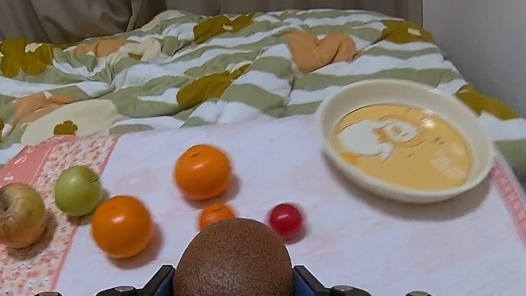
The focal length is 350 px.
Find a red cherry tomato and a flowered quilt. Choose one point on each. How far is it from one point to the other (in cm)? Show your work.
Red cherry tomato: at (286, 220), depth ~ 28.5 cm
Flowered quilt: at (185, 69), depth ~ 97.3 cm
Gap across the image ~ 41.9 cm
Depth gap = 97.3 - 28.5 = 68.8 cm
Distance = sqrt(gap across the image**2 + depth gap**2) = sqrt(41.9**2 + 68.8**2) = 80.6 cm
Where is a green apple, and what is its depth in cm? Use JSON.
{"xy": [77, 192], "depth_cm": 33.1}
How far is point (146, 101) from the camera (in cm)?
84.4
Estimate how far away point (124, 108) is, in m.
0.833
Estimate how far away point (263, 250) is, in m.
0.129
